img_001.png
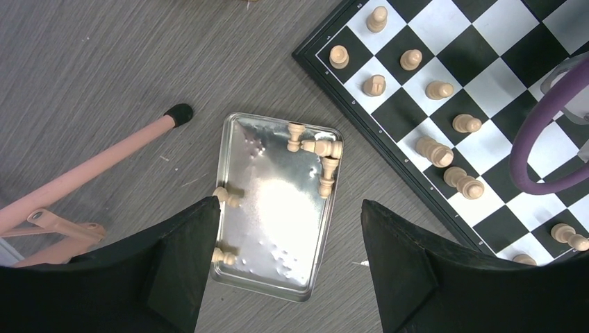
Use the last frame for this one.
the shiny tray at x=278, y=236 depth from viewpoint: 12.9 inches
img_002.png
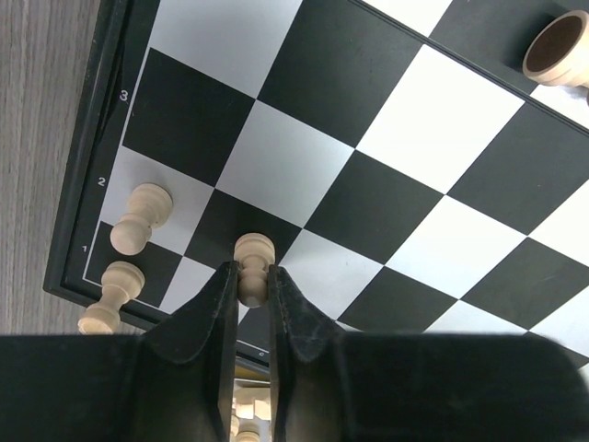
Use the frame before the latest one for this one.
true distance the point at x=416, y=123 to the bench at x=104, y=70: 12.6 inches
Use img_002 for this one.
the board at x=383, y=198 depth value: 5.6 inches
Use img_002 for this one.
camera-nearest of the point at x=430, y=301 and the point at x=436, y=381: the point at x=436, y=381
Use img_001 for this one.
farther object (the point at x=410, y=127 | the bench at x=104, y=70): the bench at x=104, y=70
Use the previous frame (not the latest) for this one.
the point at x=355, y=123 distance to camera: 10.6 inches
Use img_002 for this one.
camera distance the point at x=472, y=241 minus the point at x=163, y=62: 1.3 inches
